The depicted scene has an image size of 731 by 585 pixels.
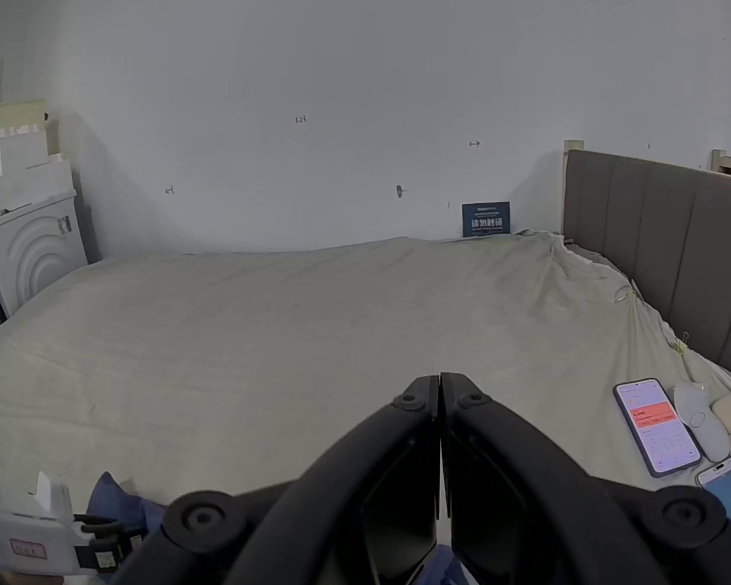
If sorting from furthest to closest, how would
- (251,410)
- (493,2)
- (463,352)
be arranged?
(493,2) > (463,352) > (251,410)

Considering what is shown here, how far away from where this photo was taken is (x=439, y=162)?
3.545 ft

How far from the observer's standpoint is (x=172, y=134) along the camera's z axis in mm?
1177

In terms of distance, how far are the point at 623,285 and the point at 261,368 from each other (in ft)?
2.42

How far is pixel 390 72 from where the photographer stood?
38.16 inches

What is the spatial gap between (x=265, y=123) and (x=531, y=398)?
3.866 ft

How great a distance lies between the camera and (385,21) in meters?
0.89

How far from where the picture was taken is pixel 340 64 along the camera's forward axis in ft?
3.22

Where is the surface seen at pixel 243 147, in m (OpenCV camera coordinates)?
(-0.480, -0.512, 1.158)

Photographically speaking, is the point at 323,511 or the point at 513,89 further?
the point at 513,89

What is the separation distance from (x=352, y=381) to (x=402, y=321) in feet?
0.62

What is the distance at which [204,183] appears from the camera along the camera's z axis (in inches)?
48.91

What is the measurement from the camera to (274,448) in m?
0.44

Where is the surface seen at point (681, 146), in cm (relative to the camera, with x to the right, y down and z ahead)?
(126.5, -55.3, 86.0)

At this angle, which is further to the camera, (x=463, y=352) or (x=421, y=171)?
(x=421, y=171)

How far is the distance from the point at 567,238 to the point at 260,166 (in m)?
1.11

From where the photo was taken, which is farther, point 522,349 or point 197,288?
point 197,288

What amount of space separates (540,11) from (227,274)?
1383 millimetres

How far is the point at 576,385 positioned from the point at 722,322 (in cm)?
26.3

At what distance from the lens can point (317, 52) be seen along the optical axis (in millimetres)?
972

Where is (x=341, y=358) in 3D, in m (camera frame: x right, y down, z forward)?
(-0.045, 0.117, 0.606)

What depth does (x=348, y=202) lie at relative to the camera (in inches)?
46.80

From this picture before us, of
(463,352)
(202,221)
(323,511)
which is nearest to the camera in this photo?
(323,511)
